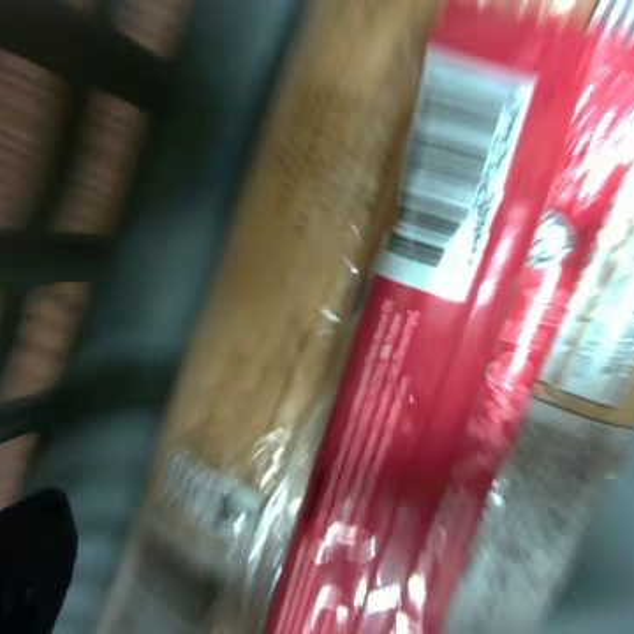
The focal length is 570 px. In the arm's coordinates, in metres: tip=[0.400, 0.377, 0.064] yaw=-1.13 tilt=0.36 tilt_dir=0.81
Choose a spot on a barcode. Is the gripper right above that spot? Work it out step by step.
Barcode: at (476, 95)
Where the gripper would land: (361, 517)
Gap right in the image ≈ 0.016 m
Gap up in the image ≈ 0.067 m
Image right, in the arm's axes = (cos(yaw), sin(yaw)) = (cos(-1.13), sin(-1.13)) = (0.427, -0.904)
Image up, in the arm's axes = (-sin(yaw), cos(yaw)) = (0.904, 0.427)
Move = gap right × image right + gap up × image up = 0.016 × (0.427, -0.904) + 0.067 × (0.904, 0.427) = (0.067, 0.014) m
Target = tip + move = (0.400, 0.377) + (0.067, 0.014) = (0.467, 0.391) m
Distance to move = √(0.067² + 0.014²) = 0.068 m
Lined up (within 0.02 m)? 0.068 ≥ 0.02, so no
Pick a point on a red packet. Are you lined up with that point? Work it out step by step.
Red packet: at (502, 67)
Where the gripper would land: (361, 517)
Gap right in the image ≈ 0.021 m
Gap up in the image ≈ 0.072 m
Image right, in the arm's axes = (cos(yaw), sin(yaw)) = (cos(-1.13), sin(-1.13)) = (0.427, -0.904)
Image up, in the arm's axes = (-sin(yaw), cos(yaw)) = (0.904, 0.427)
Move = gap right × image right + gap up × image up = 0.021 × (0.427, -0.904) + 0.072 × (0.904, 0.427) = (0.074, 0.012) m
Target = tip + move = (0.400, 0.377) + (0.074, 0.012) = (0.474, 0.389) m
Distance to move = √(0.074² + 0.012²) = 0.075 m
Lined up (within 0.02 m)? 0.075 ≥ 0.02, so no
